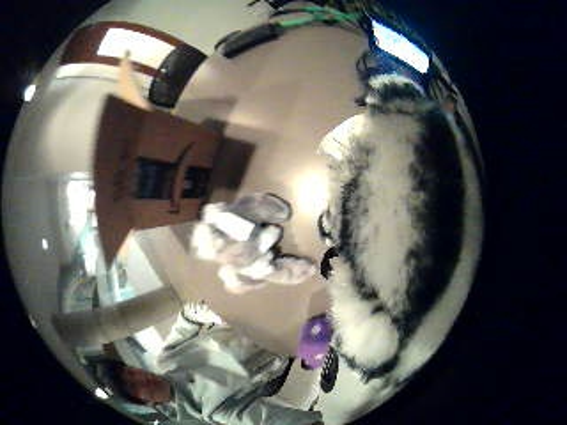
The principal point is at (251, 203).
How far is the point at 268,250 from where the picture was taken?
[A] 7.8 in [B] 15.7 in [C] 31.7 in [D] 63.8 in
[A] 7.8 in
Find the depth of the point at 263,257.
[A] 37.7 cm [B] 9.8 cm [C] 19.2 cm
[C] 19.2 cm
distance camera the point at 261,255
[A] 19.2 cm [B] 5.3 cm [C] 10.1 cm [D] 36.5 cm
[A] 19.2 cm
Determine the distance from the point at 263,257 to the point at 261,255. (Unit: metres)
0.004 m.
